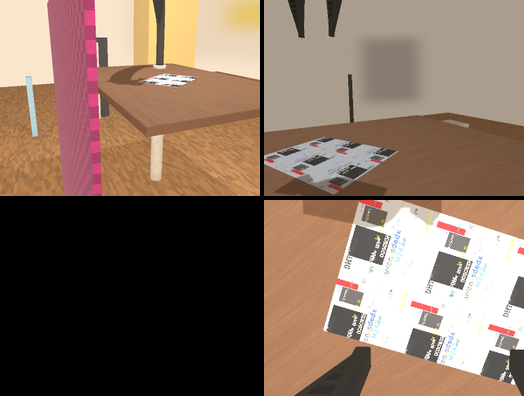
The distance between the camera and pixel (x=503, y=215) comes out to 38.2 cm.
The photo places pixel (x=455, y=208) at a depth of 38.3 cm.
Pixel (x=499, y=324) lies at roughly 43.3 cm from the camera.
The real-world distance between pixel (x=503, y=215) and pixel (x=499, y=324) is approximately 15.6 cm.
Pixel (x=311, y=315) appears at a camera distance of 44.6 cm.
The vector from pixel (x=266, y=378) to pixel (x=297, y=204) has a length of 26.4 cm.
